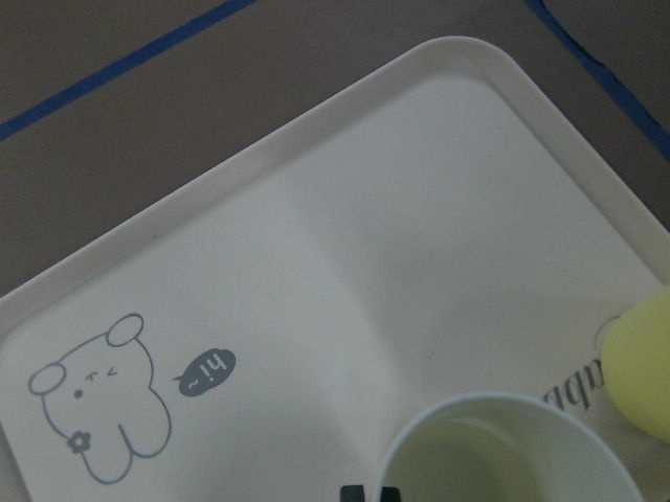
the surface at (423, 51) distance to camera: 258 millimetres
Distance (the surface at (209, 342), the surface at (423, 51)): 184 millimetres
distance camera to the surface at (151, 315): 231 millimetres
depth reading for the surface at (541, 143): 239 millimetres
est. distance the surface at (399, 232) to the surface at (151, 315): 124 millimetres
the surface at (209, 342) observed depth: 226 millimetres
